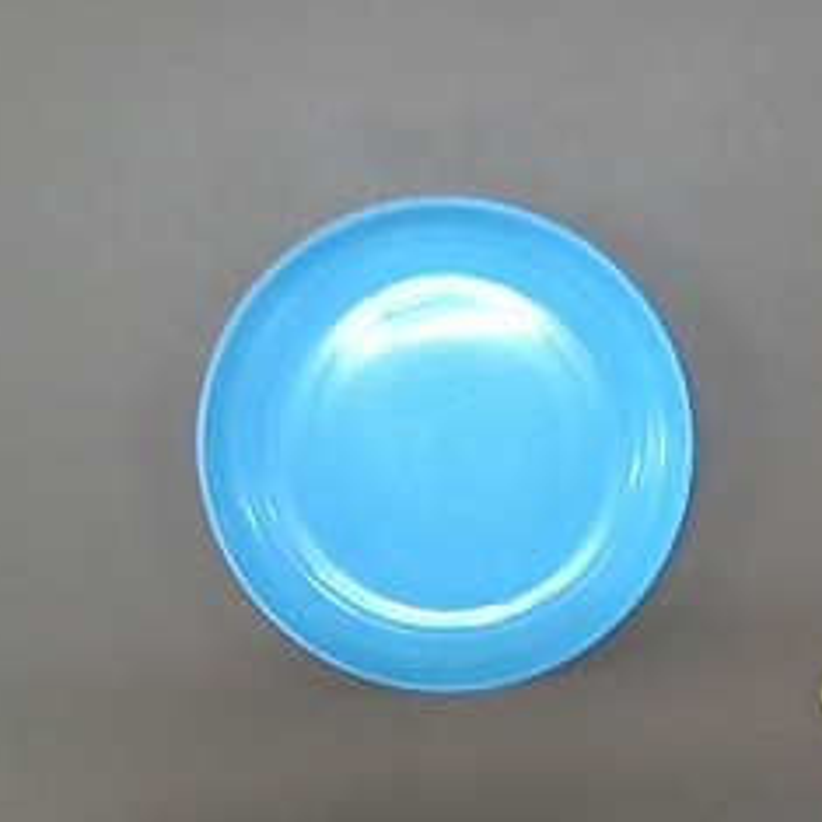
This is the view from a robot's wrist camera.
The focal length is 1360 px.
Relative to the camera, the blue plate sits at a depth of 56.2 centimeters.
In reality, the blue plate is 19.7 centimeters wide.
